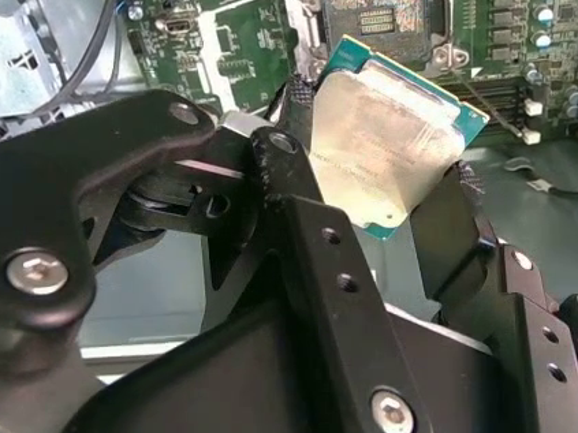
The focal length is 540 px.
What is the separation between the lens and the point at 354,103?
13.5 cm

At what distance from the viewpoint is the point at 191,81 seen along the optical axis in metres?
0.330

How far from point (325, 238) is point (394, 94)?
2.38 inches

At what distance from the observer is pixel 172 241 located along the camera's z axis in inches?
12.86

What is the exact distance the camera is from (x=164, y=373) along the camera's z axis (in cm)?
6.4

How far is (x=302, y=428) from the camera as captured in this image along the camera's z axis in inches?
2.56

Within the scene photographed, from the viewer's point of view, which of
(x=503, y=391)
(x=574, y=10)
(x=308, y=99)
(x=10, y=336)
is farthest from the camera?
(x=574, y=10)

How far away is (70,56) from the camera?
34.2 cm

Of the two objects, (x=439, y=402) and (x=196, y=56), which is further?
(x=196, y=56)

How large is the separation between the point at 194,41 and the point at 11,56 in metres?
0.103

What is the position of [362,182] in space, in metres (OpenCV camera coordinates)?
(0.021, -0.010, 0.151)

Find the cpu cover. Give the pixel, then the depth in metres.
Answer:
(246, 40), 0.310 metres

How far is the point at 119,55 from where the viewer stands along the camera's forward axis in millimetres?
339

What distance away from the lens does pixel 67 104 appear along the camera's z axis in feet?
1.187

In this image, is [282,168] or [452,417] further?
[282,168]

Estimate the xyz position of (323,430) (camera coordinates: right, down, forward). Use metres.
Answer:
(0.004, 0.025, 0.064)

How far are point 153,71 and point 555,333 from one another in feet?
0.950

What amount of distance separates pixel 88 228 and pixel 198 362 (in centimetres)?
3.3
